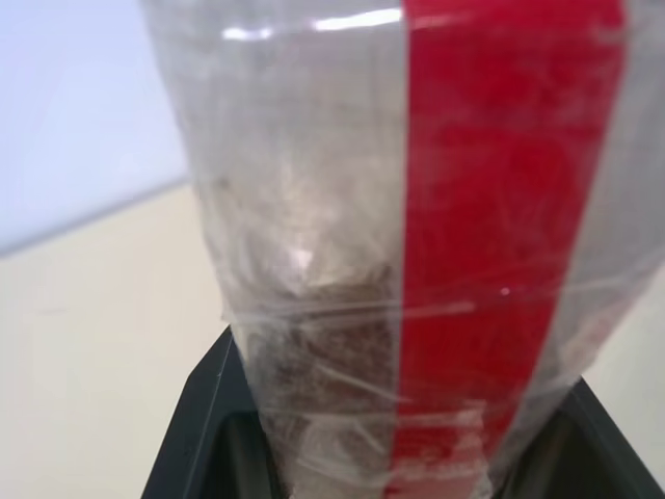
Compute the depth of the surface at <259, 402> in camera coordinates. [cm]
It's 6.2 cm away.

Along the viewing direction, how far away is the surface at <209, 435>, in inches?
The camera is 2.4 in from the surface at <209, 435>.

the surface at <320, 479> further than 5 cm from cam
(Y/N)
Y

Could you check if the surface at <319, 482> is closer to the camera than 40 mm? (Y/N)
N

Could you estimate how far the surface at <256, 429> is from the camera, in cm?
Roughly 6.1 cm.

